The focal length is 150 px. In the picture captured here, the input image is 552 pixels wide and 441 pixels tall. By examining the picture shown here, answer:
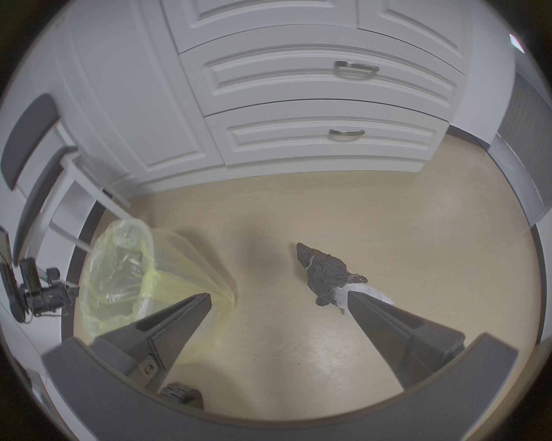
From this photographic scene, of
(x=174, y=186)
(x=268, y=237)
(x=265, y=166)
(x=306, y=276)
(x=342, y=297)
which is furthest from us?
(x=174, y=186)

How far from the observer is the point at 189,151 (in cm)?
43.4

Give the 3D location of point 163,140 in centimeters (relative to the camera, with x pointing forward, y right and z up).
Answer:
(38.3, -37.0, 26.4)

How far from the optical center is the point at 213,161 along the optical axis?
47.9cm

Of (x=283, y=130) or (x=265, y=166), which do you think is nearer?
(x=283, y=130)

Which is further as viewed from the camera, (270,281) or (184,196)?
(184,196)

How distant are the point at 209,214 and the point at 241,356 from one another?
0.433 meters

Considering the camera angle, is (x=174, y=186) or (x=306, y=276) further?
(x=174, y=186)

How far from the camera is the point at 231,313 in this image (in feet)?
1.046

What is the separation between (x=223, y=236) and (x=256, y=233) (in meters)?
0.103

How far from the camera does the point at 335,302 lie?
0.910 feet

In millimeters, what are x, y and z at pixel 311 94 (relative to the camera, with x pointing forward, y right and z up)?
(289, 86, 306)

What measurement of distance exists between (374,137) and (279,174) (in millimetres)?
347

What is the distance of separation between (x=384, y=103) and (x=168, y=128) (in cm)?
62.2

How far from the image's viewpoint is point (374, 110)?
11.84 inches

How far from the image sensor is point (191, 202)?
21.10 inches

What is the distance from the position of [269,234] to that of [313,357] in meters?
0.326

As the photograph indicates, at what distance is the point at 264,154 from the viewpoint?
45.5cm

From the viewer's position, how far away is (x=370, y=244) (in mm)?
364

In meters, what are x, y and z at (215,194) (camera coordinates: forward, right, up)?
(0.538, -0.228, 0.100)

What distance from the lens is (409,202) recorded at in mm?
411

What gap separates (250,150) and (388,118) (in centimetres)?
42.9

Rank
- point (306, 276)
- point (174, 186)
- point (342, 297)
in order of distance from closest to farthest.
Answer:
point (342, 297) < point (306, 276) < point (174, 186)
